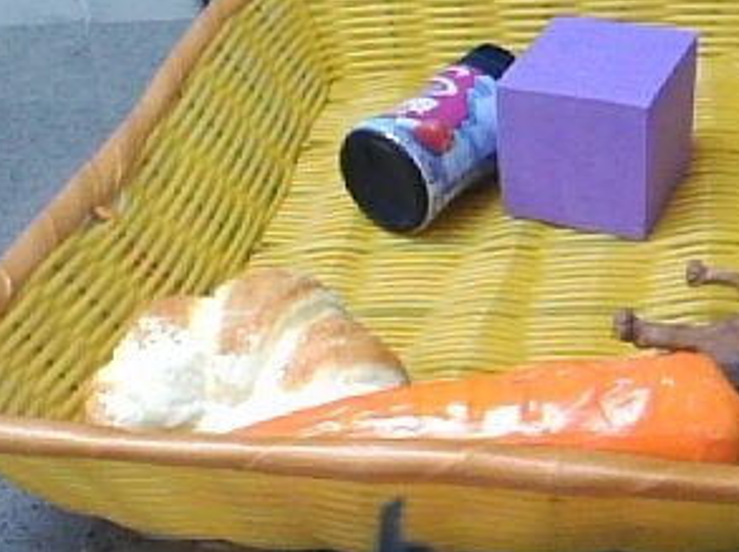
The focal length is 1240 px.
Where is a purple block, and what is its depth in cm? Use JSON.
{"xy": [596, 102], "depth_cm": 44.7}
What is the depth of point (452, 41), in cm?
60.9
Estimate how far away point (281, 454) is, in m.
0.296
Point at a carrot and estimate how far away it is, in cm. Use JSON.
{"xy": [664, 404], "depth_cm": 29.9}
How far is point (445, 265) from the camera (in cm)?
47.7
